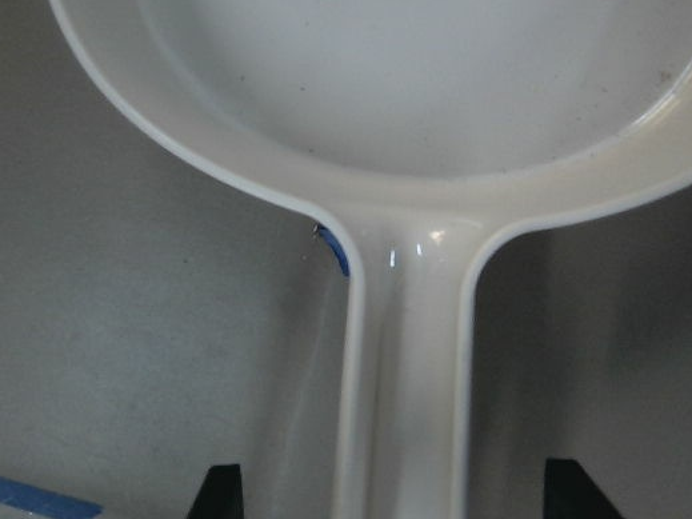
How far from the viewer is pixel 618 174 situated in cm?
18.2

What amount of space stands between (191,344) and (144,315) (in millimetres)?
20

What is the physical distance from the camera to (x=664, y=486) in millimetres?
211

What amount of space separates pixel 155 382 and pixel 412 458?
11.4 centimetres

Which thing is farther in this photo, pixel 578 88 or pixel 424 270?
pixel 578 88

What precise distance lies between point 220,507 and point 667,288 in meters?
0.161

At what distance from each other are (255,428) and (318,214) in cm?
8.8

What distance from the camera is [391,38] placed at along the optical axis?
211 millimetres

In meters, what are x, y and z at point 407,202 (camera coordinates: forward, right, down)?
(0.191, 0.019, -0.018)

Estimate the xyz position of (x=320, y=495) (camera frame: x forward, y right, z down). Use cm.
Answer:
(22.0, -0.9, 8.4)

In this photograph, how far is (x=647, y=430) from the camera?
211 mm

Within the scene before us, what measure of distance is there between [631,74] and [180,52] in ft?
0.493

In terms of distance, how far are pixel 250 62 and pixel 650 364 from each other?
0.561 ft

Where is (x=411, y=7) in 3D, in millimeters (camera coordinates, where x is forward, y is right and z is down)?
(209, 22, -85)

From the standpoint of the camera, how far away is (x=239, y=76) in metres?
0.214

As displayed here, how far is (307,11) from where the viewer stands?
21.2 cm

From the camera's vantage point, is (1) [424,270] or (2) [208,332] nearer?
(1) [424,270]

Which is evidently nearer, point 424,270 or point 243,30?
point 424,270

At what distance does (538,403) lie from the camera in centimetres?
21.3

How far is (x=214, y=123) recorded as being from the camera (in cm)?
21.2

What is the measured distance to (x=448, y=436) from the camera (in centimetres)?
14.5
